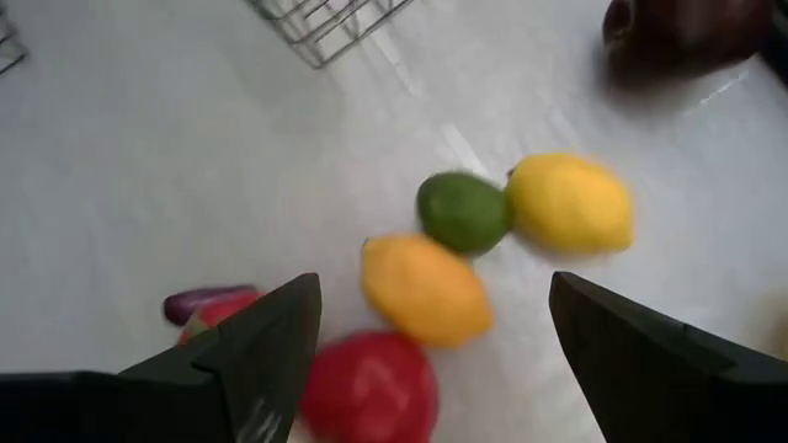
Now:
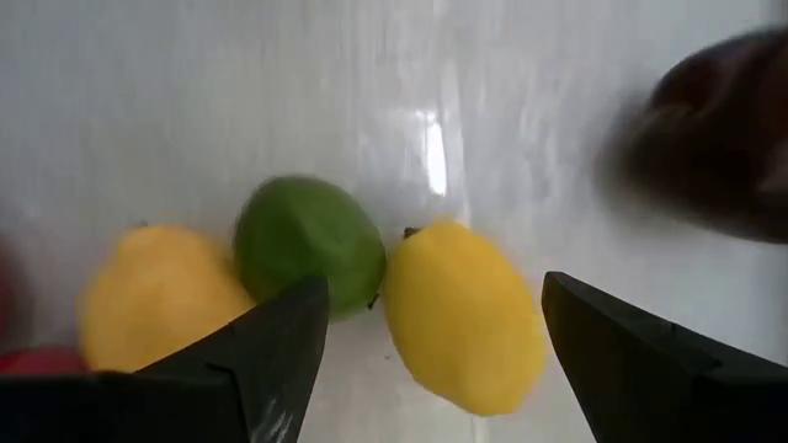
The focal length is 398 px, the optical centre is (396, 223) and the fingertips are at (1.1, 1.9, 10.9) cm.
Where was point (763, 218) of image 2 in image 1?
[699, 58]
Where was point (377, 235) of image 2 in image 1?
[494, 188]
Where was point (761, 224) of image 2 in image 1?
[701, 62]
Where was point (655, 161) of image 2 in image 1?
[626, 63]
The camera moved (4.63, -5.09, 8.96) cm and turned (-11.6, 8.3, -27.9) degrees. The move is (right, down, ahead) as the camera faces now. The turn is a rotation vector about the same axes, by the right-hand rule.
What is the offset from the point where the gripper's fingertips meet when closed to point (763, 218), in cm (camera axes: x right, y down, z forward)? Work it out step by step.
In image 1: (699, 58)
Lens distortion: small
Corrected for the turn = (699, 58) rotated by (11.6, -8.3, 27.9) degrees = (690, 130)
Shift in y = 130 - 218 = -88 px
Pixels from centre = 130 - 223 = -93 px
Depth = (focal length · move down - pixels from centre · move ahead) / shift = (398 · (-5.09) - (-93) · 8.96) / (-88) = (-2025.82 - (-833.28)) / (-88) = -1192.54 / (-88) = 13.6 cm
Right of the camera ≈ 12.7 cm
Down from the camera ≈ -0.2 cm
From the fingertips = (right, down, depth) - fingertips = (12.7, -0.2, 13.6) - (1.1, 1.9, 10.9) = (11.6, -2.1, 2.7) cm
Is that point where the fingertips would close? no
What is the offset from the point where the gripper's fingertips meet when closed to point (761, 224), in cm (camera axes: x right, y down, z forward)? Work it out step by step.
In image 1: (701, 62)
Lens distortion: small
Corrected for the turn = (701, 62) rotated by (11.6, -8.3, 27.9) degrees = (690, 135)
Shift in y = 135 - 224 = -89 px
Pixels from centre = 135 - 223 = -88 px
Depth = (focal length · move down - pixels from centre · move ahead) / shift = (398 · (-5.09) - (-88) · 8.96) / (-89) = (-2025.82 - (-788.48)) / (-89) = -1237.34 / (-89) = 13.9 cm
Right of the camera ≈ 12.9 cm
Down from the camera ≈ 0.0 cm
From the fingertips = (right, down, depth) - fingertips = (12.9, 0.0, 13.9) - (1.1, 1.9, 10.9) = (11.8, -1.9, 3.0) cm
Is that point where the fingertips would close? no
